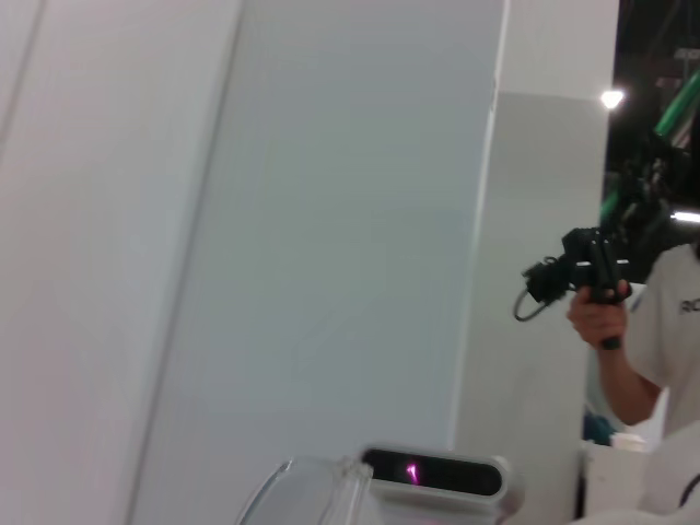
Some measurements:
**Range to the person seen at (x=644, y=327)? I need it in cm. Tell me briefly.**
It's 113 cm away.

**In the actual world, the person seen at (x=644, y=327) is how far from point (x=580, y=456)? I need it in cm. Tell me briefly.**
They're about 57 cm apart.

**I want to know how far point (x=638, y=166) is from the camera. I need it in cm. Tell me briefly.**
Depth: 125 cm.

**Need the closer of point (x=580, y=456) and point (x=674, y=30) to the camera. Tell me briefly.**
Point (x=580, y=456) is nearer.

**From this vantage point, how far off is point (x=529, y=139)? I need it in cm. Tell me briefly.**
180 cm from the camera.

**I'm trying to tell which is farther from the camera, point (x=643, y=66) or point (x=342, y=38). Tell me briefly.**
My answer is point (x=643, y=66).

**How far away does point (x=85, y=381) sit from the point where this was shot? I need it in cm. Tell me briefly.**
Depth: 71 cm.

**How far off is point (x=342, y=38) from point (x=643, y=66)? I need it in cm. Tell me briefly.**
Around 349 cm.

